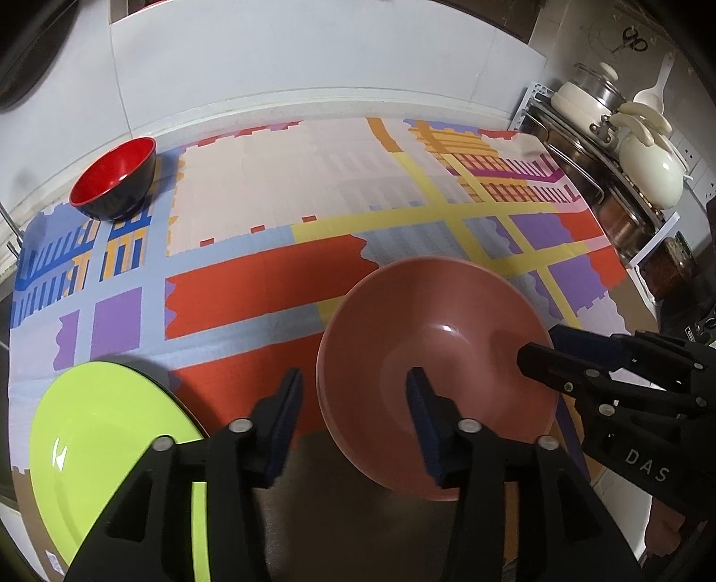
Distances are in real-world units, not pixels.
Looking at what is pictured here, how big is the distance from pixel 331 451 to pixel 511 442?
0.375 feet

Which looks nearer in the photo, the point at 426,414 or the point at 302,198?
the point at 426,414

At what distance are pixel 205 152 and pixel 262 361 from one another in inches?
11.11

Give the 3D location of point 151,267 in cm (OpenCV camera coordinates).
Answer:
(-18.1, -3.2, 19.4)

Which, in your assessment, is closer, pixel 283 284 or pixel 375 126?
pixel 283 284

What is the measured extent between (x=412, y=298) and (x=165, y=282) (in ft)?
0.638

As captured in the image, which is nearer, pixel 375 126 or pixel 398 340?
pixel 398 340

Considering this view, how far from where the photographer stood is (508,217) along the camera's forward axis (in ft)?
0.957

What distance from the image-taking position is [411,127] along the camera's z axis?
362 mm

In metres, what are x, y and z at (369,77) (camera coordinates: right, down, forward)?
(0.022, -0.335, 0.305)

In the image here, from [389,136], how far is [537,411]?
378 mm

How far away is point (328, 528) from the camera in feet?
0.408

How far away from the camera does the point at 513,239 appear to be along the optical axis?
0.888 ft

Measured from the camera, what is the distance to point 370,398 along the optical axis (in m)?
0.143

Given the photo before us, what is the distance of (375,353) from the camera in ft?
0.500

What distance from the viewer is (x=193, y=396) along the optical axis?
0.498 feet

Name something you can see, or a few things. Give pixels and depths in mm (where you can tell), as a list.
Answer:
- lime green plate (99, 430)
- pink plate (430, 340): 162 mm
- bowl (114, 179)
- colourful patterned cloth (278, 179): 263 mm

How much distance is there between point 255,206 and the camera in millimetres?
240
